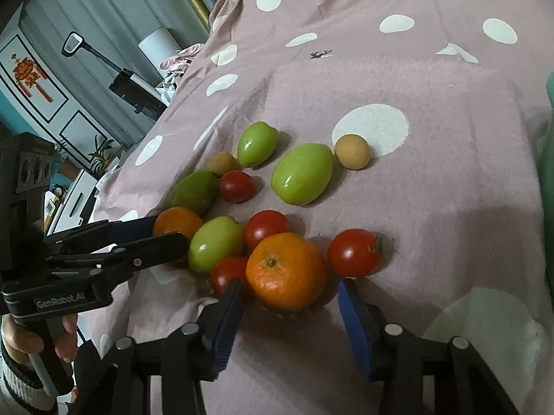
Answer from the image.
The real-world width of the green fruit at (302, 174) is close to 5 cm.
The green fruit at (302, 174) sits 15 cm from the camera.
